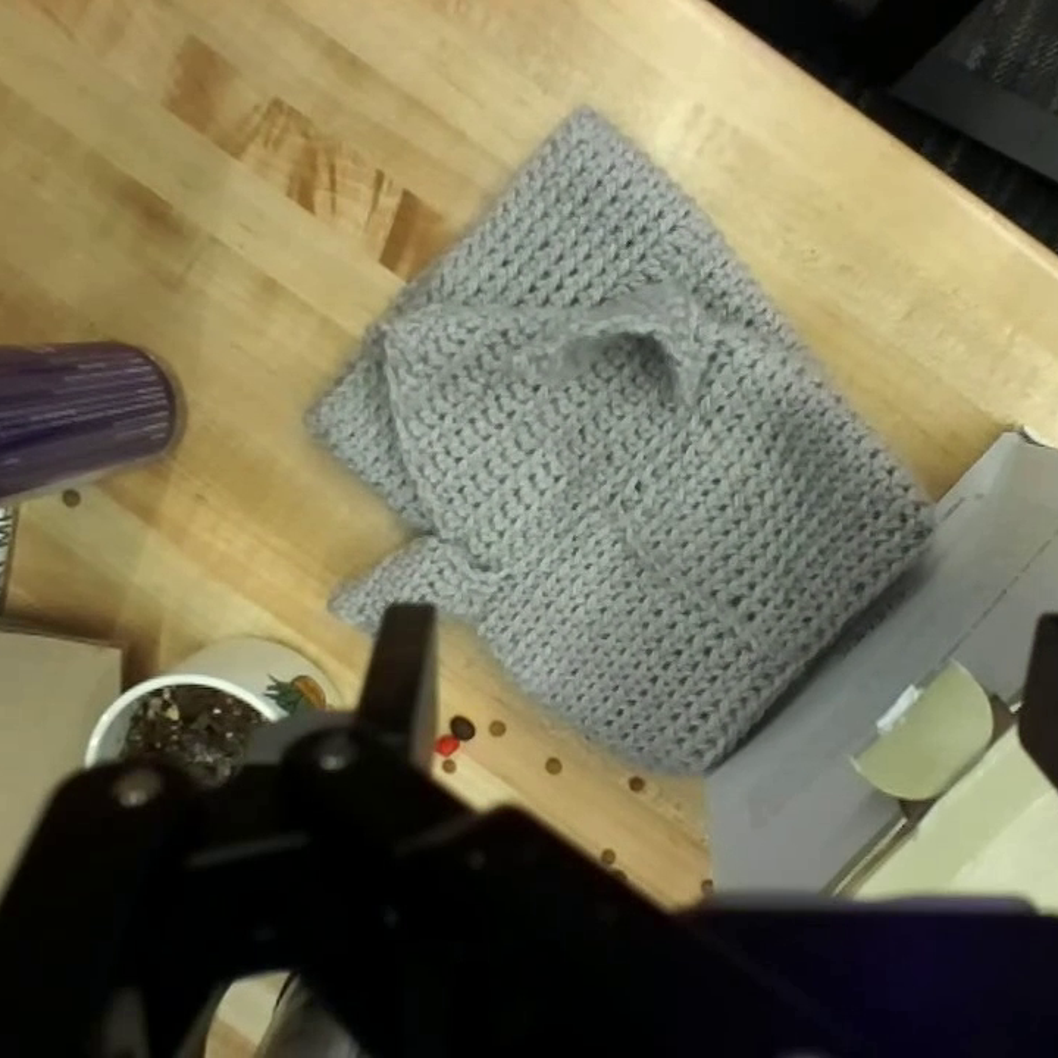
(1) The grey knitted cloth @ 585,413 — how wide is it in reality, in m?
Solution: About 0.185 m.
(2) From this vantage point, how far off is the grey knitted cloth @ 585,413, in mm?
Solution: About 360 mm.
